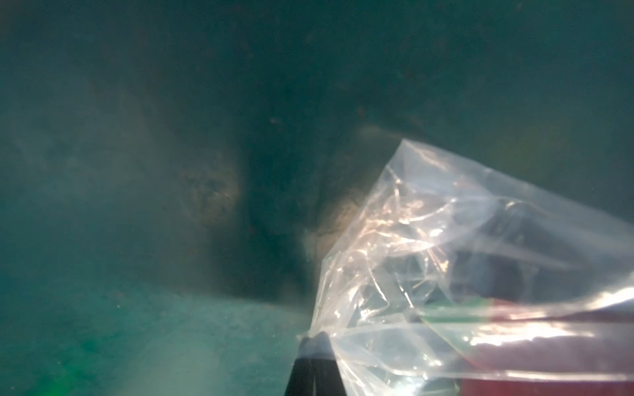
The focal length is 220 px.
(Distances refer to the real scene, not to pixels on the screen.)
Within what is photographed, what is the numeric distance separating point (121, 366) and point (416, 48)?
0.176 m

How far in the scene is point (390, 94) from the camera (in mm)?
65

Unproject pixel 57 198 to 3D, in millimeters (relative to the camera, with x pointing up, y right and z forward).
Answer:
(4, -80, 69)

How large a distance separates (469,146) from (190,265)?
0.359ft

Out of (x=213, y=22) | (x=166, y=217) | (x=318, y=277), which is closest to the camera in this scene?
(x=213, y=22)

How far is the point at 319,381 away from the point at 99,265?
0.290ft

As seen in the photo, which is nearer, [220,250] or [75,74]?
[75,74]

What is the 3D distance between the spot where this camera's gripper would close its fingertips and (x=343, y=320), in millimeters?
20

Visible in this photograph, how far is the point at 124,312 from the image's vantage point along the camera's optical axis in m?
0.095

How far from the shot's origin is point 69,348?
0.332 feet

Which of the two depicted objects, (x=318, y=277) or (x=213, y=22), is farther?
(x=318, y=277)

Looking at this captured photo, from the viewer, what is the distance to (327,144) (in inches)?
2.76

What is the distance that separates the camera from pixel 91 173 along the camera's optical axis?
0.067 m

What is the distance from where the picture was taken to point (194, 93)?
6.0cm

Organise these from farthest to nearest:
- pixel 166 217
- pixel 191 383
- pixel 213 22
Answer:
pixel 191 383 → pixel 166 217 → pixel 213 22

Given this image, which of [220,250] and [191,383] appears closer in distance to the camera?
[220,250]

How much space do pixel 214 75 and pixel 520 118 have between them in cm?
9.4

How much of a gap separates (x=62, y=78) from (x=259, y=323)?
0.103m

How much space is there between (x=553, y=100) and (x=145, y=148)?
0.127m

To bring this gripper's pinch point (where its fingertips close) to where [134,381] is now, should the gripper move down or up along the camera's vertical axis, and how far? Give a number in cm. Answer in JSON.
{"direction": "down", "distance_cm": 3.4}

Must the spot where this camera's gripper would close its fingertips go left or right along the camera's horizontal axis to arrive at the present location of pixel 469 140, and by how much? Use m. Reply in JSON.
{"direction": "right", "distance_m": 0.052}

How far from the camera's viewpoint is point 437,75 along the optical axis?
0.064m

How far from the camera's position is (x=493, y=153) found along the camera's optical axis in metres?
0.077

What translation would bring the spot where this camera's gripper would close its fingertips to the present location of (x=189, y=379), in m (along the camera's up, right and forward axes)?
(-0.036, -0.068, 0.027)

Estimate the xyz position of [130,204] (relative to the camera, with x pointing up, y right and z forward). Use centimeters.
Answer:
(0.2, -6.0, 7.3)

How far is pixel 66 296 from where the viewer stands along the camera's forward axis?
8.7cm

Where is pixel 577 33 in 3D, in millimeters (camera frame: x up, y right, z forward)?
(47, 73, 62)
